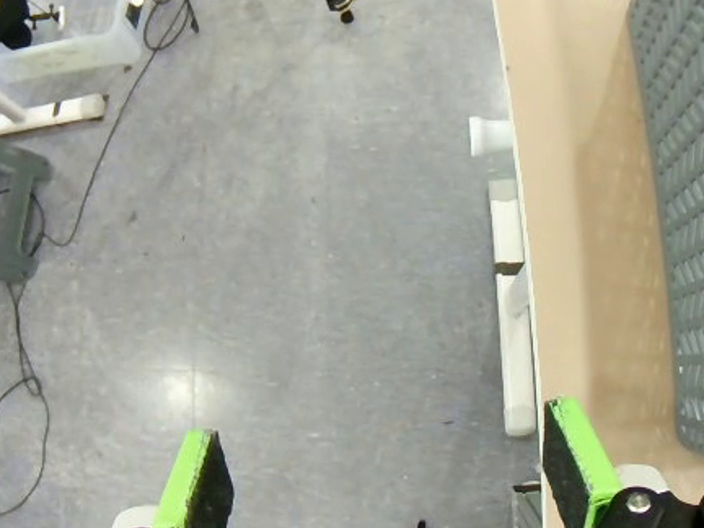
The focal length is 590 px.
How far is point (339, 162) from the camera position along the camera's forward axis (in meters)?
1.253

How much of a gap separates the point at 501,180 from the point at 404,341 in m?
0.379

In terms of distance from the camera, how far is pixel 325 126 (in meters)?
1.273

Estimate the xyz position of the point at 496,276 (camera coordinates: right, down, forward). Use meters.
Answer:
(0.289, 0.025, 1.162)

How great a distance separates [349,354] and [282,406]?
17.7 cm

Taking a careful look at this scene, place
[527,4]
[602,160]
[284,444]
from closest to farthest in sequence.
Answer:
[602,160] → [527,4] → [284,444]

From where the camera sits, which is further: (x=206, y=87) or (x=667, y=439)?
(x=206, y=87)

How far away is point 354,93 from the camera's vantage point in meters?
1.276

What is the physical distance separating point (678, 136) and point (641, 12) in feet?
0.286

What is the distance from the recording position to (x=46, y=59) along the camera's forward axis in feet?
4.438

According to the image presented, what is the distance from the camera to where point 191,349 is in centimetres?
123.7

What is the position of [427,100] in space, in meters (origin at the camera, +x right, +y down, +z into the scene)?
(0.163, -0.357, 1.246)

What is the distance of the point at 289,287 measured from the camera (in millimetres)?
1225

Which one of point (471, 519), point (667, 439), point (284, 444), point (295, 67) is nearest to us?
point (667, 439)

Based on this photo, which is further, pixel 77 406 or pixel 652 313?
pixel 77 406

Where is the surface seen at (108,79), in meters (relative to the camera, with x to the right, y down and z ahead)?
(-0.643, -0.477, 1.402)

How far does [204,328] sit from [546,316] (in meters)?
1.036

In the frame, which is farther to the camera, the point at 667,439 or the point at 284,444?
the point at 284,444

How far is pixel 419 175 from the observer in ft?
4.004

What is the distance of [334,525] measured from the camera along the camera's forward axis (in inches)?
44.49

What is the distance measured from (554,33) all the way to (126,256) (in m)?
1.175

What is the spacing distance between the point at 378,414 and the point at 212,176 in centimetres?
63.4

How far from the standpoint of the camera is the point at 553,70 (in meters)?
0.322
